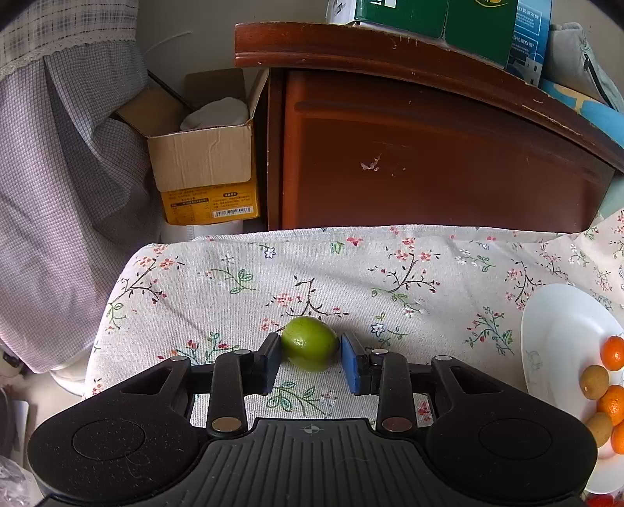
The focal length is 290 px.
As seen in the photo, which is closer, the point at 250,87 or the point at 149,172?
the point at 149,172

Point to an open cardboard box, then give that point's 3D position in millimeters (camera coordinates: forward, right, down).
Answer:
(203, 156), at (295, -124, -127)

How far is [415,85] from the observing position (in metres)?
0.16

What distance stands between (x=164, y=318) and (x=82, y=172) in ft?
0.68

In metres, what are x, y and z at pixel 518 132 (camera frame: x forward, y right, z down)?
(0.180, 0.175, -0.116)

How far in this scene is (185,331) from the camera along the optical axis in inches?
6.54

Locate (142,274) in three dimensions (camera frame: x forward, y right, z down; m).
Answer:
(0.187, -0.125, 0.004)

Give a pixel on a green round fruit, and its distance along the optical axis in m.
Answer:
(310, 343), 0.139 m

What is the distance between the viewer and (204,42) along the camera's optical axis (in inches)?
16.02

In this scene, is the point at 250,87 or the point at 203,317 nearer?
the point at 203,317

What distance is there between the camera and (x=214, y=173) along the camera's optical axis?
1.019ft

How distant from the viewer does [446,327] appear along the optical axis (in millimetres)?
182

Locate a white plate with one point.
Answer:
[562, 324]

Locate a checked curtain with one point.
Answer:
[59, 195]

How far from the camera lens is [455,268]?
0.720 ft

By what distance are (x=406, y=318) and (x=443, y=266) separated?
0.07m

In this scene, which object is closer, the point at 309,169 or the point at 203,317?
the point at 203,317

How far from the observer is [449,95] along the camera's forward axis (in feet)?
0.53

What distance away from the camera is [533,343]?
0.16 meters

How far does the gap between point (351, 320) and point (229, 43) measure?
21.89 inches

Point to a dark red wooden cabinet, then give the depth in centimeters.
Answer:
(429,156), 19.9 centimeters

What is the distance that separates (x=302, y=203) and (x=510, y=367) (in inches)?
7.74
